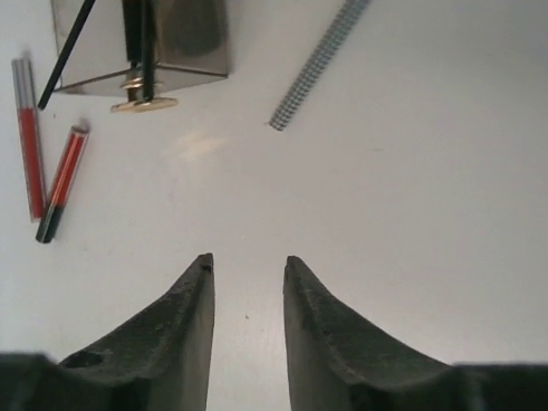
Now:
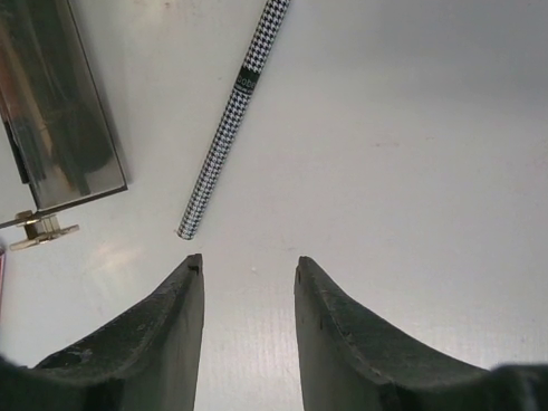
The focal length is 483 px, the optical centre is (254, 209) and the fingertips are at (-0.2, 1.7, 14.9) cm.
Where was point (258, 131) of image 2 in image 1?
[369, 33]
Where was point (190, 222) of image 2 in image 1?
[285, 113]
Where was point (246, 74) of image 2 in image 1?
out of view
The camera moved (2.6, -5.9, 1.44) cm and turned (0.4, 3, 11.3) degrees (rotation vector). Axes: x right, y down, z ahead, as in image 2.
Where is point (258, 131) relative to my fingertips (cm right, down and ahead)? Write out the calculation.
Same point in image 1: (369, 33)
Lens distortion: small
Without the rotation = (369, 33) rotated by (-0.4, -3, -11.3) degrees = (307, 22)
Parallax in y = 22 − 131 = -109 px
Pixels from centre = 22 − 209 = -187 px
Depth = (focal length × move down − pixels from centre × move ahead) ÷ parallax = (483 × (-5.9) − (-187) × 1.44) ÷ (-109) = (-2849.7 − (-269.28)) ÷ (-109) = -2580.42 ÷ (-109) = 23.7 cm
Right of the camera = (x − centre x) × depth ÷ focal length = (258 − 254) × 23.7 ÷ 483 = 0.2 cm
Down from the camera = (y − centre y) × depth ÷ focal length = (131 − 209) × 23.7 ÷ 483 = -3.8 cm
From the fingertips = (right, down, depth) − fingertips = (0.2, -3.8, 23.7) − (-0.2, 1.7, 14.9) = (0.4, -5.5, 8.8) cm
If I closed now, would that point be between the fingertips? no
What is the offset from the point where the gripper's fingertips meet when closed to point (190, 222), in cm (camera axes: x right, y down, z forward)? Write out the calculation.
Same point in image 1: (285, 113)
Lens distortion: small
Without the rotation = (285, 113) rotated by (-0.4, -3, -11.3) degrees = (241, 115)
Parallax in y = 115 − 222 = -107 px
Pixels from centre = 115 − 209 = -94 px
Depth = (focal length × move down − pixels from centre × move ahead) ÷ parallax = (483 × (-5.9) − (-94) × 1.44) ÷ (-107) = (-2849.7 − (-135.36)) ÷ (-107) = -2714.34 ÷ (-107) = 25.4 cm
Right of the camera = (x − centre x) × depth ÷ focal length = (190 − 254) × 25.4 ÷ 483 = -3.4 cm
Down from the camera = (y − centre y) × depth ÷ focal length = (222 − 209) × 25.4 ÷ 483 = 0.7 cm
From the fingertips = (right, down, depth) − fingertips = (-3.4, 0.7, 25.4) − (-0.2, 1.7, 14.9) = (-3.2, -1.0, 10.5) cm
If I closed now, would that point be between the fingertips? no
